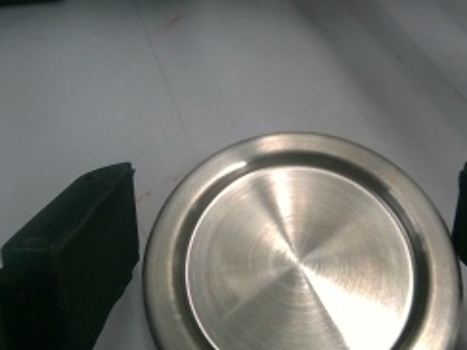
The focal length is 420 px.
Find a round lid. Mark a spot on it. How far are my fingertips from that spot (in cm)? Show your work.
Where the fingertips would meet: at (290, 186), depth ≈ 11.2 cm
Round lid: at (301, 272), depth ≈ 7.9 cm
Forward = object depth − fingertip depth = 7.9 − 11.2 = -3.3 cm
Right of the fingertips ≈ -0.1 cm
Down from the fingertips ≈ 1.4 cm
Distance = √(forward² + right² + down²) = √((-3.3)² + (-0.1)² + 1.4²) = 3.6 cm
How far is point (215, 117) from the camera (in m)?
0.142
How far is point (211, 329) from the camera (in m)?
0.075
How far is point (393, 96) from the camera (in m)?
0.144
